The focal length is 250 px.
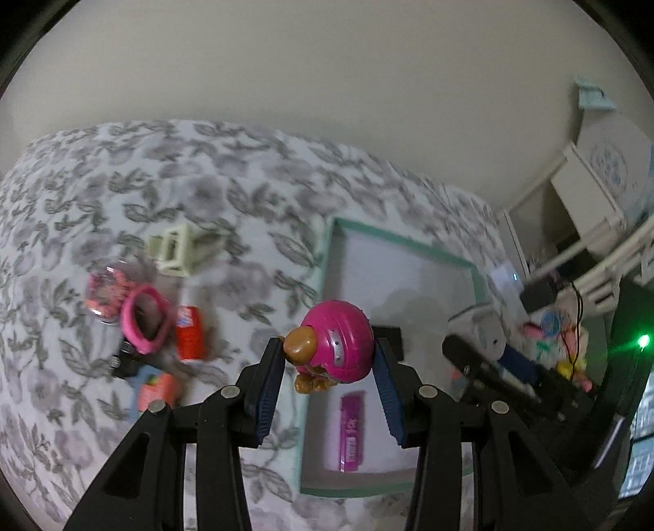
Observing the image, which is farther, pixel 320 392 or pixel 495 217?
pixel 495 217

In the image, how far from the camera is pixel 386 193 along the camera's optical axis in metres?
0.378

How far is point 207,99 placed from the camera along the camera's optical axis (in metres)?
0.324

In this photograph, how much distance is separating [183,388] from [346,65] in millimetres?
479

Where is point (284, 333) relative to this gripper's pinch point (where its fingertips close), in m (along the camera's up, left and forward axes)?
(-0.018, 0.041, 0.115)

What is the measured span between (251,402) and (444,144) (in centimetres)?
51.3

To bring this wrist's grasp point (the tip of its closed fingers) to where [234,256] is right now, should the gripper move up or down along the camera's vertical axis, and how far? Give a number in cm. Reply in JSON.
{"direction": "up", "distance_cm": 6.2}

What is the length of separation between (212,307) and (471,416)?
0.236 m

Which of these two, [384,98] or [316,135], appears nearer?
[384,98]

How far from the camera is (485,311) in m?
0.164

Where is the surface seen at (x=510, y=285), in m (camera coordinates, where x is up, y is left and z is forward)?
(-0.009, -0.321, 0.352)

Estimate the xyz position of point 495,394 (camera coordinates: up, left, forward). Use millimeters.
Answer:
(-58, -86, 97)

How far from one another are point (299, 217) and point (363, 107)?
0.794 ft

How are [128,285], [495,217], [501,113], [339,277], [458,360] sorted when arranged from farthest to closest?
[495,217]
[501,113]
[339,277]
[128,285]
[458,360]

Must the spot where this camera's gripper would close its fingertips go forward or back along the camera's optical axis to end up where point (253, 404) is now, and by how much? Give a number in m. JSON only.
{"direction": "back", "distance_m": 0.061}

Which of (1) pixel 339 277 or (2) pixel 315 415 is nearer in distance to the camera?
(2) pixel 315 415

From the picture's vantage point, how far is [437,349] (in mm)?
284

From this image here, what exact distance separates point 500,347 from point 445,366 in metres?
0.120

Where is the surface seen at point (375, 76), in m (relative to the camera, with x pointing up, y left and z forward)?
(0.329, -0.079, 0.301)

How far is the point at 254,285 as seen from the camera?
0.257m

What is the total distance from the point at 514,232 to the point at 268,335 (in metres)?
0.591

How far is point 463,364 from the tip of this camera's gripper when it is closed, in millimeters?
95

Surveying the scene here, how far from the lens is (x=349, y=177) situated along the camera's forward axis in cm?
37.0

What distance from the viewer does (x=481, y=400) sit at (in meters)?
0.096

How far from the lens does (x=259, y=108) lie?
13.90 inches

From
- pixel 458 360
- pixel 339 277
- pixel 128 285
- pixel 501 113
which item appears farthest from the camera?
pixel 501 113

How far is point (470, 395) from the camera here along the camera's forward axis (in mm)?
102
